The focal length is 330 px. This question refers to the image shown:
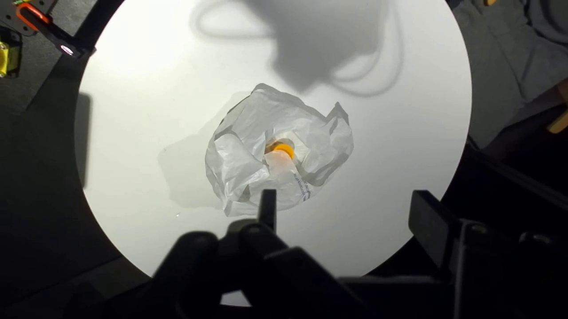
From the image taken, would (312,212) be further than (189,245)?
Yes

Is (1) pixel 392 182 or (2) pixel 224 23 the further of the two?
(1) pixel 392 182

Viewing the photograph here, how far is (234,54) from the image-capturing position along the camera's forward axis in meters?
0.685

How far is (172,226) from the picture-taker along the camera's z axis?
84.3cm

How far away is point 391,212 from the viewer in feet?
3.367

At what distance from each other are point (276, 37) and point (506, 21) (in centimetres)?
94.4

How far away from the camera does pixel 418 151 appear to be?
0.937 meters

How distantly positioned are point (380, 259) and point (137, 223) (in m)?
0.788

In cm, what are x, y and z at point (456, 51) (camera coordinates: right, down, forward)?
(43.0, -27.5, 81.4)

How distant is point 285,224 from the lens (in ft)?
3.082

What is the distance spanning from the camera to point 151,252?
86.7 centimetres

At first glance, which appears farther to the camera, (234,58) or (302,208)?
(302,208)

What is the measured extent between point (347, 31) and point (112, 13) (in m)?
0.471

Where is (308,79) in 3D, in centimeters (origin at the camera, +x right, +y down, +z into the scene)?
(5.4, -18.8, 75.1)

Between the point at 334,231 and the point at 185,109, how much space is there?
0.578m

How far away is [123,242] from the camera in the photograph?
32.67 inches

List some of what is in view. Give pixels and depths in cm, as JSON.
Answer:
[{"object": "orange container", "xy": [284, 148], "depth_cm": 73.9}]

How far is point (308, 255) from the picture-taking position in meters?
0.098
